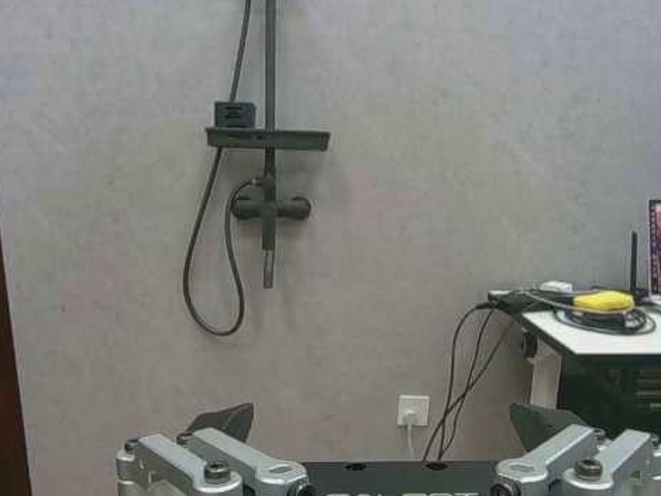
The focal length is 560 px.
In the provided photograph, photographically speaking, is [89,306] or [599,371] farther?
[89,306]

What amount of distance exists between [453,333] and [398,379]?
200 mm

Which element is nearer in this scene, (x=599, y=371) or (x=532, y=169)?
(x=599, y=371)

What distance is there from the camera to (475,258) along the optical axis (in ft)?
4.864

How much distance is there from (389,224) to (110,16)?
0.836 metres

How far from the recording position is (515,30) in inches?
55.24

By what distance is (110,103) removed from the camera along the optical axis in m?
1.390

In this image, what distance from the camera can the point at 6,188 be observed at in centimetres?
140.2

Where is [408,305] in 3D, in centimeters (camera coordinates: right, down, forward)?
(21.1, 15.6, 149.4)

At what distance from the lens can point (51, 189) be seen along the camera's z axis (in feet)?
4.640

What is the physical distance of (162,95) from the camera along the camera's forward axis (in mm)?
1392

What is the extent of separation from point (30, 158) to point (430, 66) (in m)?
1.013

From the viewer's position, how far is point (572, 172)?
146.0 cm

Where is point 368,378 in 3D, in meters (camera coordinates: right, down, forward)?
(0.106, 0.363, 1.519)

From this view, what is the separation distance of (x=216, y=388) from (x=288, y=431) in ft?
0.772

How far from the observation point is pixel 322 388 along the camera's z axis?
4.976 feet

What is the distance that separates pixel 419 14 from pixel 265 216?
62.4 centimetres

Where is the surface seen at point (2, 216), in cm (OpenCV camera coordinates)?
(-81.2, -7.7, 141.0)

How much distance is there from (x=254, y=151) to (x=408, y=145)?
389 millimetres

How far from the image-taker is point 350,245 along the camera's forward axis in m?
1.464
